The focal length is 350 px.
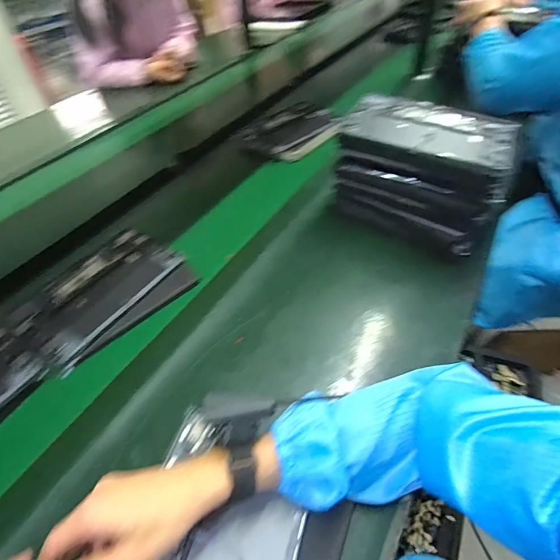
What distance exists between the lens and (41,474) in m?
0.421

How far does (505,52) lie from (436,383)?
0.724 metres

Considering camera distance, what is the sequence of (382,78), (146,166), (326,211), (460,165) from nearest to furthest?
(460,165) < (326,211) < (382,78) < (146,166)

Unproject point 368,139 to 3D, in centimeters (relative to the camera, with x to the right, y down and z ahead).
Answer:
(14.3, -22.8, 56.7)

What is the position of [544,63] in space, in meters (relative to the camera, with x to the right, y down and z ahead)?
(0.482, -0.393, 0.634)

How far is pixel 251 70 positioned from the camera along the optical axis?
4.725 feet

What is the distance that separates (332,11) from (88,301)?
222.8 cm

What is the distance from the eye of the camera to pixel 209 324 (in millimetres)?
517

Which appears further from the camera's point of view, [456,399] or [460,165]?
[460,165]

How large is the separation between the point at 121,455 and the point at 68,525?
139 millimetres

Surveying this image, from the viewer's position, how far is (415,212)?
23.81 inches

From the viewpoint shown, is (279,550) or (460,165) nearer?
(279,550)

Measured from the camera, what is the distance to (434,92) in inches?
44.88

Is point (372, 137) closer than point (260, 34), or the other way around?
point (372, 137)

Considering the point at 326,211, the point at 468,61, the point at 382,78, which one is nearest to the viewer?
the point at 326,211

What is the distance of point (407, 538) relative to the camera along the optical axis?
81.7 centimetres

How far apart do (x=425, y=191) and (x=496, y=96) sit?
15.88 inches

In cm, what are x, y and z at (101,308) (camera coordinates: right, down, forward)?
(-28.7, 4.6, 56.1)

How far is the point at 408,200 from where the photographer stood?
0.600 m

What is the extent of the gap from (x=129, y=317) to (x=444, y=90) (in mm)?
1164

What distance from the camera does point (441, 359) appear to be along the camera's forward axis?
484mm

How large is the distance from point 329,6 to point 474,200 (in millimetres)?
2004

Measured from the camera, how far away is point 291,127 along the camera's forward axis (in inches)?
40.88
